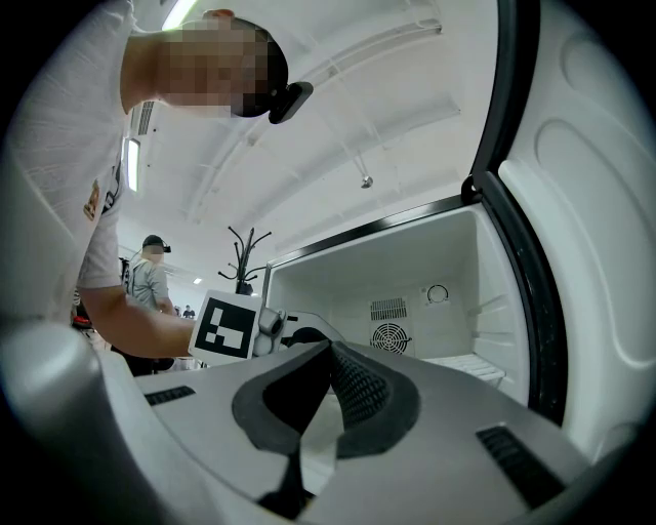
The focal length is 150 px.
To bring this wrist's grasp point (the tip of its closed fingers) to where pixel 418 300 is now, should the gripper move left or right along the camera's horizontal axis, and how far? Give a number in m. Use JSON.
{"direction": "right", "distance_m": 0.226}

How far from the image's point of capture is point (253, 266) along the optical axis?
598.1 cm

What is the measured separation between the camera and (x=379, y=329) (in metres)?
0.372

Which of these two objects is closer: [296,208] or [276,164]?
[276,164]

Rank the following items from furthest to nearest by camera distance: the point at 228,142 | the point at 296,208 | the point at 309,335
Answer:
the point at 296,208 → the point at 228,142 → the point at 309,335

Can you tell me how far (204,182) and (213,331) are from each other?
14.630 feet

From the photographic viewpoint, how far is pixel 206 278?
5.317m

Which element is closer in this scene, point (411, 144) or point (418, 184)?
point (411, 144)

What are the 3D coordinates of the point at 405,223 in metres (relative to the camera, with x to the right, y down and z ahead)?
(0.109, -0.057, 0.203)

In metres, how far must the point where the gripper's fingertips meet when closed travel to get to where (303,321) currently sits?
0.106

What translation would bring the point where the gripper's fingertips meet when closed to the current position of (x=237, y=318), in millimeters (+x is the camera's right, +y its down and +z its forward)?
(-92, 7, 42)

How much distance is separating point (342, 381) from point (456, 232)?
241mm

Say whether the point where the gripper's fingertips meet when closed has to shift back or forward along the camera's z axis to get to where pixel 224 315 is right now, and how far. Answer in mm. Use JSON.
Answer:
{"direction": "forward", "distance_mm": 35}

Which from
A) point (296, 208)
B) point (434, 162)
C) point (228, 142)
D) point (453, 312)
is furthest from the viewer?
point (296, 208)

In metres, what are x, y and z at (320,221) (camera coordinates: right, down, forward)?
(-0.264, -1.273, 4.723)

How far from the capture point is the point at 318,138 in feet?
8.164

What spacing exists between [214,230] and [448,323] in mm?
6079

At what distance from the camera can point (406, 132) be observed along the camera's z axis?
225.6 centimetres

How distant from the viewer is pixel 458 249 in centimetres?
22.0

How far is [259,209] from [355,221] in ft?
9.472

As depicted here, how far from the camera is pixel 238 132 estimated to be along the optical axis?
6.829 feet

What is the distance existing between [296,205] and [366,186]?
2168mm

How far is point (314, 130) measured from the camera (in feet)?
7.657

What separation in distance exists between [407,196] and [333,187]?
201.6cm

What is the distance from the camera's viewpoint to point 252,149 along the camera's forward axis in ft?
8.133

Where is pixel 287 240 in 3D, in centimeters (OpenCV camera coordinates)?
(-152.0, -82.5, 556.2)

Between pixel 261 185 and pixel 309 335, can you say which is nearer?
pixel 309 335
